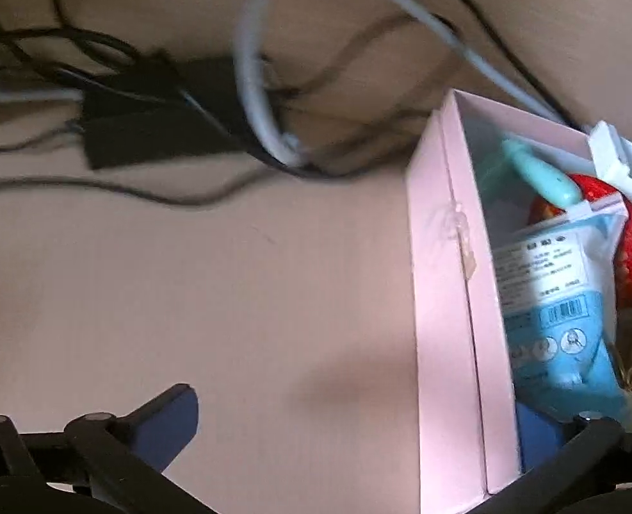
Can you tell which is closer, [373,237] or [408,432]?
[408,432]

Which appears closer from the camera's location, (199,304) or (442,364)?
(442,364)

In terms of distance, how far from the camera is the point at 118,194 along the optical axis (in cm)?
23.4

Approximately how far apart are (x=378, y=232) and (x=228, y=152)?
0.095 metres

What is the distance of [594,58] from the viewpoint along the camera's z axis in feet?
0.828

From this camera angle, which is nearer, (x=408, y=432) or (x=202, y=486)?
(x=202, y=486)

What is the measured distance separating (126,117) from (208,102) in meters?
0.043

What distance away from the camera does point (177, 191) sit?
243 mm

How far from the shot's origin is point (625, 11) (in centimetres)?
22.4

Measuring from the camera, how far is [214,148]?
25.9 cm

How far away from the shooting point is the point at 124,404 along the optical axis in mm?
169

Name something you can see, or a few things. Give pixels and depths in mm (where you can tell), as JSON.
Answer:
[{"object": "tan wooden desk", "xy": [146, 298], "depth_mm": 200}, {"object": "blue-and-white plastic pouch", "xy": [550, 298]}]

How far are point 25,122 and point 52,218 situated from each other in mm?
88

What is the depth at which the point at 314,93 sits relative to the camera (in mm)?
287

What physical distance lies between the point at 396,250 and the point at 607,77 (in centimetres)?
19.0

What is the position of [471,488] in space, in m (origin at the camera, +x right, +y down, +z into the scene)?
(0.049, 0.074, 0.136)

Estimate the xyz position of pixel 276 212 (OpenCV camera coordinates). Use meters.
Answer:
(-0.020, -0.023, 0.247)

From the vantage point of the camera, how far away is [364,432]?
0.181 meters
